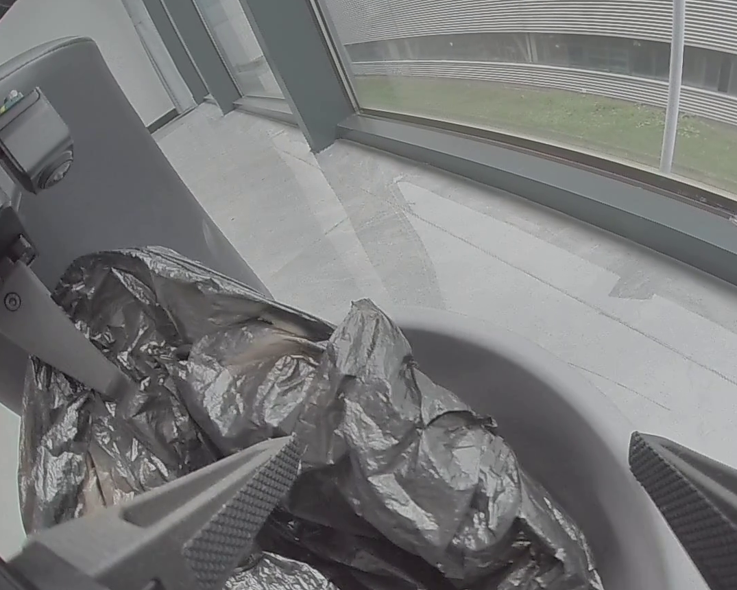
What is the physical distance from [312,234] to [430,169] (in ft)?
0.800

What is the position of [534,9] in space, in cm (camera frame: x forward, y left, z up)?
(34.7, -20.1, 37.9)

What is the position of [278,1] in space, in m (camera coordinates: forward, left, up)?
(0.654, 0.237, 0.639)

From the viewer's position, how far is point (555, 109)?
42.9 centimetres

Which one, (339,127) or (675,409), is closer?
(675,409)

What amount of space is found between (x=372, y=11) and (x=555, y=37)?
1.357 feet

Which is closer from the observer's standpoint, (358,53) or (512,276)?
(512,276)

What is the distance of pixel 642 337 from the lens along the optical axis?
0.940ft

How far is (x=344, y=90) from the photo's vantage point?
0.819 metres

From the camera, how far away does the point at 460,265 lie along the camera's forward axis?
0.452 m

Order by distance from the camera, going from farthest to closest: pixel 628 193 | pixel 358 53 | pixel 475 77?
pixel 358 53 → pixel 475 77 → pixel 628 193

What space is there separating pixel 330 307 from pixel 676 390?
1.413 ft

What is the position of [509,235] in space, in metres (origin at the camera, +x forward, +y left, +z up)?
(0.446, -0.187, 0.079)

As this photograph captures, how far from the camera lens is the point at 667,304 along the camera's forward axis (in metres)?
0.289

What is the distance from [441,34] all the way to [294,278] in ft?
1.571

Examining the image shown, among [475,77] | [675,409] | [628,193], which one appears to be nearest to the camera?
[675,409]

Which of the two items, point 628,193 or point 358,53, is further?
point 358,53

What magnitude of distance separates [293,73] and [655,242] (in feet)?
2.641

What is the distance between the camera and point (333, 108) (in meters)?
0.828

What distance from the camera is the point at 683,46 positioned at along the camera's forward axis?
0.224m

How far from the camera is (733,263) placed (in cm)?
24.7

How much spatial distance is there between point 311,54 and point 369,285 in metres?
0.607

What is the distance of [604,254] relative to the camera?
361 millimetres
